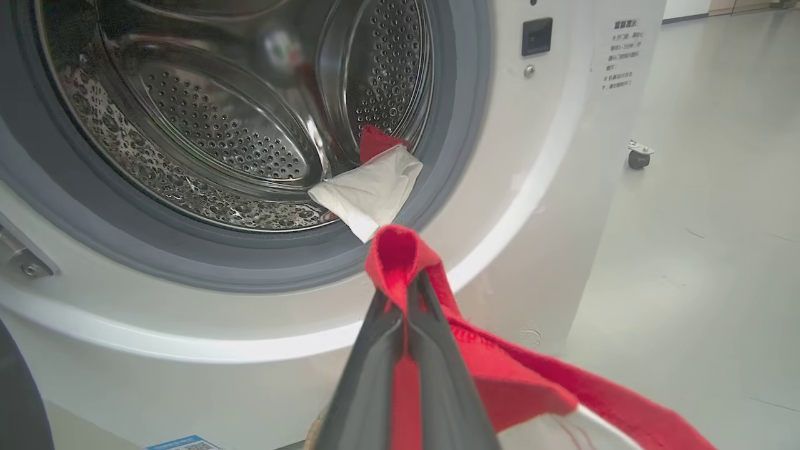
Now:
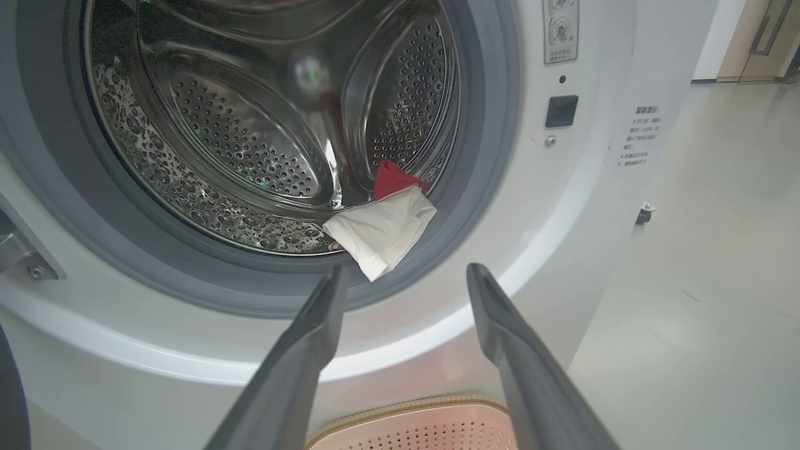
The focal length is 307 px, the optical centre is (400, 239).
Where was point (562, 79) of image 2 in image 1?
[533, 1]
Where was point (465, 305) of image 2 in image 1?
[462, 258]
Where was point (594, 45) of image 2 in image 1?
out of view
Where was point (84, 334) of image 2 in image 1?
[87, 327]
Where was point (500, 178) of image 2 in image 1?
[482, 118]
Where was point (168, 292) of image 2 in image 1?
[162, 276]
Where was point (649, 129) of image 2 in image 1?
[631, 45]
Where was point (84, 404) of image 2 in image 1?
[102, 399]
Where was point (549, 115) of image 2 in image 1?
[524, 42]
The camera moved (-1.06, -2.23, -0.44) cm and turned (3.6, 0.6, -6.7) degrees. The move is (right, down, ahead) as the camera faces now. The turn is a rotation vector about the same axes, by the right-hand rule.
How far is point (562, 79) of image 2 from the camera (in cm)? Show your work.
In image 1: (533, 1)
Lens distortion: too large to triangulate
Depth by eye ~ 21.0 cm
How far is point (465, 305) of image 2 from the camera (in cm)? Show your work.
In image 1: (462, 258)
Lens distortion: small
Corrected for the turn = (462, 258) rotated by (-3.6, -0.6, 6.7) degrees = (455, 284)
Shift in y = 284 - 305 = -21 px
Pixels from centre = 284 - 239 = 45 px
Depth = (focal length * move down - pixels from centre * move ahead) / shift = (307 * (-2.23) - 45 * (-0.44)) / (-21) = (-684.61 - (-19.8)) / (-21) = -664.81 / (-21) = 31.7 cm
